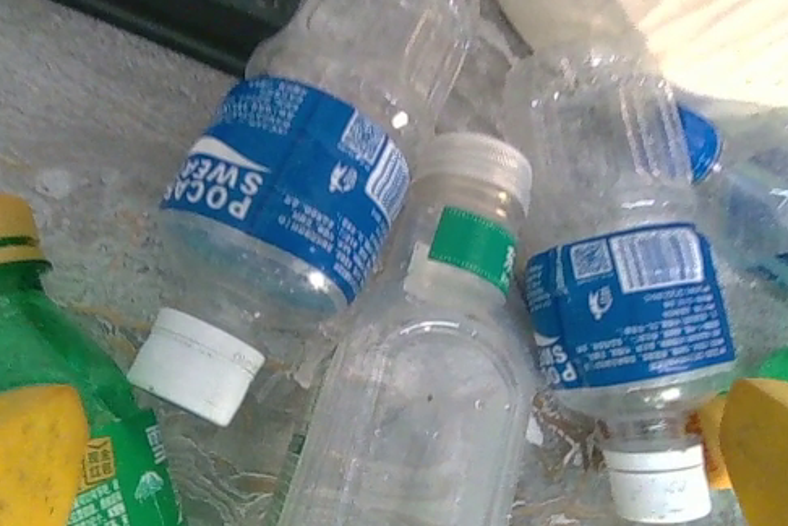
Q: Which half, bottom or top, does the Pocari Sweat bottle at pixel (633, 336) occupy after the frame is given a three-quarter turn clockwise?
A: top
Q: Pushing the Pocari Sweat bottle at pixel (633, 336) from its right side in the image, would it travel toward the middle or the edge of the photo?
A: the middle
